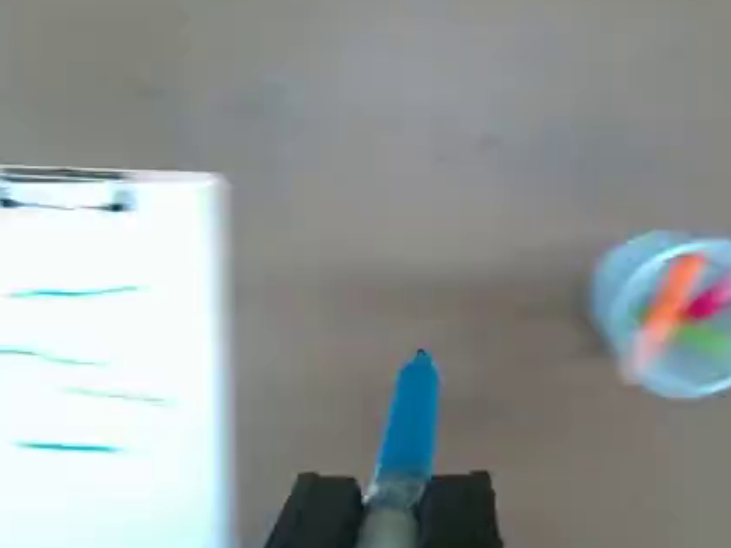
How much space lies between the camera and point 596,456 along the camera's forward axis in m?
0.481

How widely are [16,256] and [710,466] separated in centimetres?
52.5

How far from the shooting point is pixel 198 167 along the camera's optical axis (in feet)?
1.589

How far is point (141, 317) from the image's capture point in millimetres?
503

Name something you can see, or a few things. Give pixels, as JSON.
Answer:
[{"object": "blue pen", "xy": [409, 428]}]

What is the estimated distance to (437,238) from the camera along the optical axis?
0.471 meters

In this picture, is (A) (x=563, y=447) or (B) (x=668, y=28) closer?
(B) (x=668, y=28)

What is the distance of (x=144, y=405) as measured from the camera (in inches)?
20.19

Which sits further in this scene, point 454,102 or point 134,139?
point 134,139

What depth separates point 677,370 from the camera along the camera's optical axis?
1.272 feet

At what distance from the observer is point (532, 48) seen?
44.5cm

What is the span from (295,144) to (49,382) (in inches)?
9.96

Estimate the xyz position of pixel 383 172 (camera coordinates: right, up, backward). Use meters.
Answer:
(0.013, 0.069, -0.469)

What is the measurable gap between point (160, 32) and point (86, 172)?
0.358ft

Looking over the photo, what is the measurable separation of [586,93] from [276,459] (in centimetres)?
34.2

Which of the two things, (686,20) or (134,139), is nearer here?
(686,20)

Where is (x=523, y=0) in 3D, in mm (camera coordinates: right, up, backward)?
(104, 180, -441)

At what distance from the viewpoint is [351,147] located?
0.469 m
